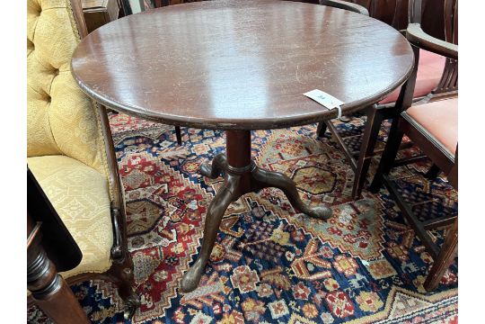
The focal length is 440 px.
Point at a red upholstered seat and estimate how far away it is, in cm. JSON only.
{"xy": [423, 76], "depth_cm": 166.7}
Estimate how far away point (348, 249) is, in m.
1.62
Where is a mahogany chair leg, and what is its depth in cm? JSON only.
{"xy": [366, 148], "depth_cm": 169.2}
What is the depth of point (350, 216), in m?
1.76
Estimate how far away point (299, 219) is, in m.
1.75
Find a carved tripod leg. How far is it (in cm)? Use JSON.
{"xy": [211, 230], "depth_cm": 153.0}
